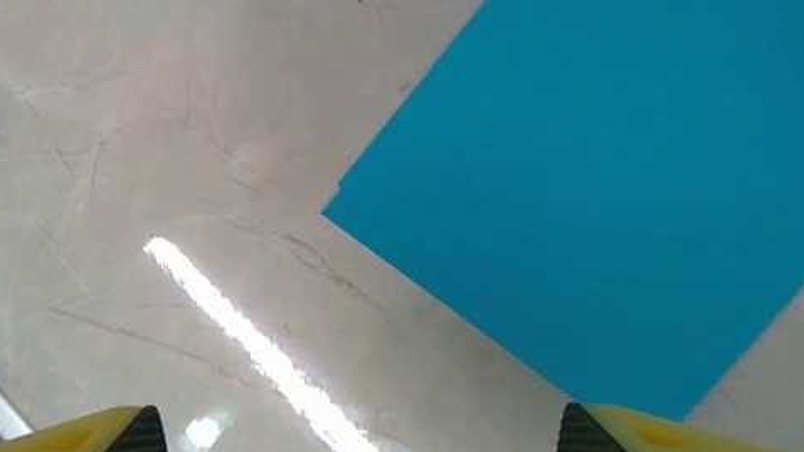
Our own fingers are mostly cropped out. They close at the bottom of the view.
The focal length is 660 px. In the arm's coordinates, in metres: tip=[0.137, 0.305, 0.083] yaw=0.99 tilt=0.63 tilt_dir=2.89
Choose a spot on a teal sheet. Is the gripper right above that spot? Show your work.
Teal sheet: pixel (520, 189)
Spot straight below the gripper: (429, 368)
Gap right in the picture ≈ 0.024 m
Gap up in the picture ≈ 0.038 m
Picture right, in the arm's axes = (cos(yaw), sin(yaw)) = (cos(0.99), sin(0.99)) = (0.549, 0.836)
Picture up, in the arm's axes = (-sin(yaw), cos(yaw)) = (-0.836, 0.549)
Move = gap right × picture right + gap up × picture up = 0.024 × (0.549, 0.836) + 0.038 × (-0.836, 0.549) = (-0.019, 0.041) m
New position = tip + move = (0.137, 0.305) + (-0.019, 0.041) = (0.118, 0.346) m
Distance to move = √((-0.019)² + 0.041²) = 0.045 m
Lined up (within 0.02 m)? 0.045 ≥ 0.02, so no
